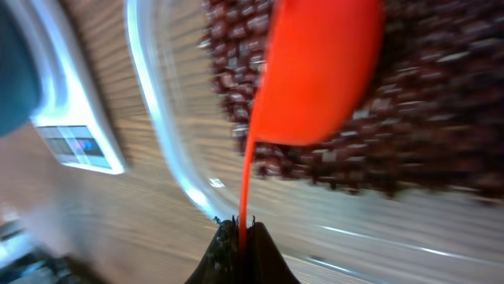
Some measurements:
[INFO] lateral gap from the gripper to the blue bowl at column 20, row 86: left by 19.8 centimeters
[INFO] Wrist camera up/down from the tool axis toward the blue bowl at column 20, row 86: up
